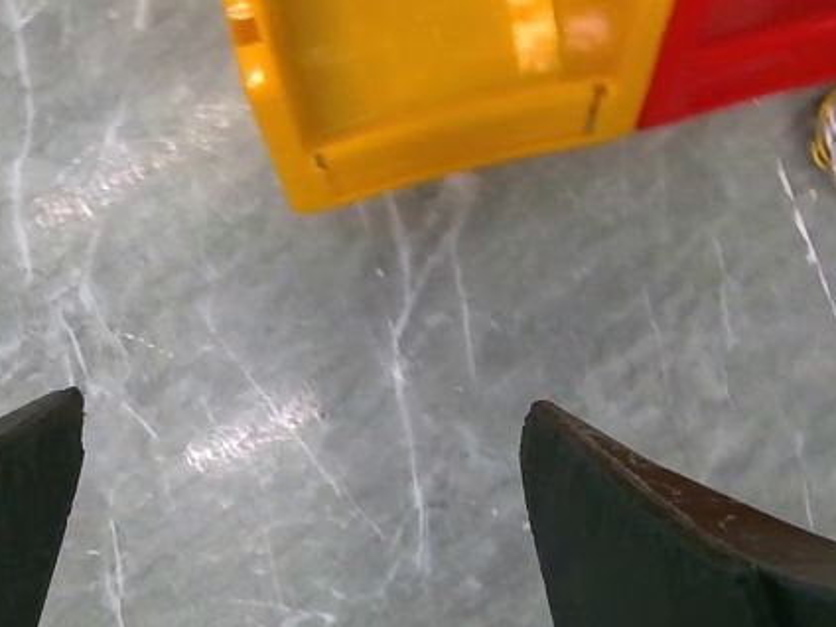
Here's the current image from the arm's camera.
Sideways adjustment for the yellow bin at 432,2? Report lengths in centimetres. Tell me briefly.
It's 4.0 centimeters to the right.
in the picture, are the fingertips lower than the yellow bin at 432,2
Yes.
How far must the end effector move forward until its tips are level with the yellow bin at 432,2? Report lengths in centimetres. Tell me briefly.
Looks like 18.5 centimeters.
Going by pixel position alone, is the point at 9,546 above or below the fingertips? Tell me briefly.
The point at 9,546 appears below the fingertips in the photo.
